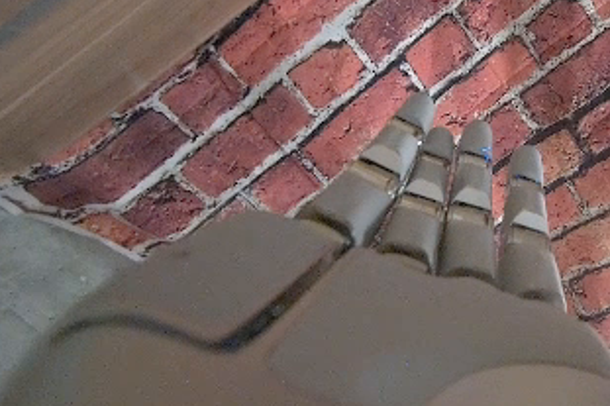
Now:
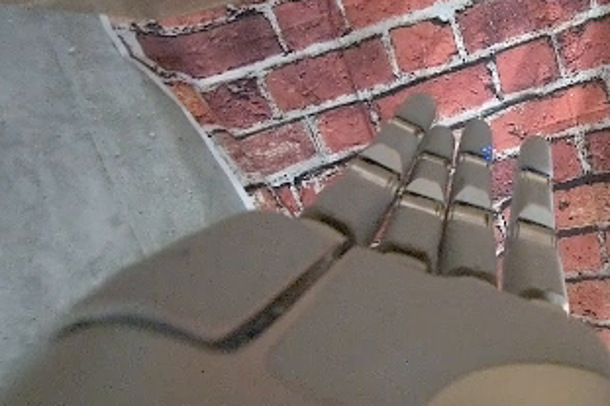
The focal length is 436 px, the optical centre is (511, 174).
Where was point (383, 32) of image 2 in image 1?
[282, 77]
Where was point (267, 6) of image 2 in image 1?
[154, 100]
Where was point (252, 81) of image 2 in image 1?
[170, 180]
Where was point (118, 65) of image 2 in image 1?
[17, 226]
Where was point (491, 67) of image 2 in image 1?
[404, 68]
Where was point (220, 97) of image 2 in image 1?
[143, 210]
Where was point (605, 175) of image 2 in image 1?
[553, 126]
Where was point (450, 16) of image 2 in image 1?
[343, 34]
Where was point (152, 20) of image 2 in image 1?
[36, 164]
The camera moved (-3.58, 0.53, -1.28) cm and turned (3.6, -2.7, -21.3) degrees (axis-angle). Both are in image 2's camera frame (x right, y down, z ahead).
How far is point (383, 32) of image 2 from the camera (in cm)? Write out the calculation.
In image 1: (282, 77)
Lens distortion: small, but non-square pixels can throw off triangulation
Depth by eye ≈ 58.6 cm
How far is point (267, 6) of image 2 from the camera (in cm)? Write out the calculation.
In image 1: (154, 100)
Lens distortion: small, but non-square pixels can throw off triangulation
Depth by eye ≈ 58.1 cm
